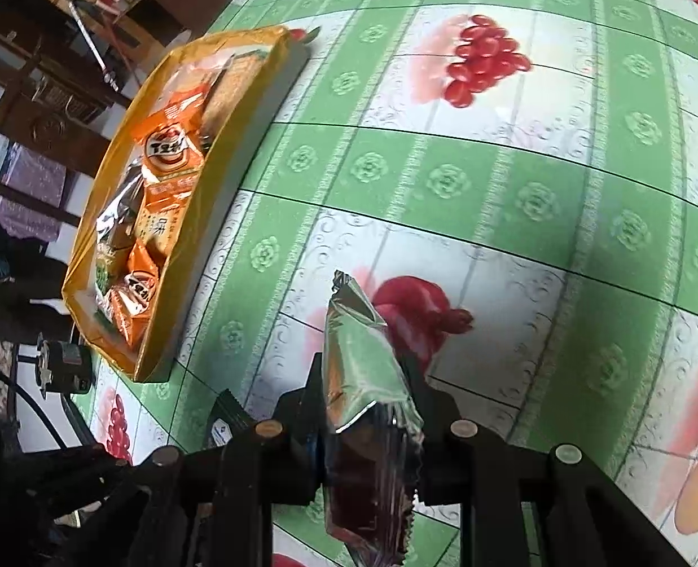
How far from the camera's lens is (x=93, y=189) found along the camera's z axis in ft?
0.92

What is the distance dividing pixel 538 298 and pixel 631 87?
150 mm

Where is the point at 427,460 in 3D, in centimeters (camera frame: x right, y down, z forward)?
(1.8, 4.2, 7.3)

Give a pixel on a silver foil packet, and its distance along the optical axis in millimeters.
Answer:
(364, 372), 85 millimeters

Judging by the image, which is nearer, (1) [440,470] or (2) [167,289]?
(1) [440,470]

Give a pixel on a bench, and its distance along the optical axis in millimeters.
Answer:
[483, 185], 164 millimeters

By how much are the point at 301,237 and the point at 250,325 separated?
0.06 meters

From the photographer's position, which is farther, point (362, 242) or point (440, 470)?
point (362, 242)

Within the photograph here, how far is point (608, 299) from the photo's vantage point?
127 mm

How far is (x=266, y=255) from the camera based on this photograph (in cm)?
21.4

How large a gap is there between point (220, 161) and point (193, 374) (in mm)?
147

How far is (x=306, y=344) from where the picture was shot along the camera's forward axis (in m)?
0.19

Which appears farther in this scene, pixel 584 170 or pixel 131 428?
pixel 131 428

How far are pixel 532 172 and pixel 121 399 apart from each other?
1.185 feet

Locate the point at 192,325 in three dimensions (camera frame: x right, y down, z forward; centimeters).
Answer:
(-11.3, 3.1, 23.1)

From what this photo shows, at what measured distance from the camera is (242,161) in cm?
23.0

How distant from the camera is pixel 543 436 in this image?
12.8cm

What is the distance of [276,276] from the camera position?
0.21 metres

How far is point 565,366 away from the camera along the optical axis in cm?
13.1
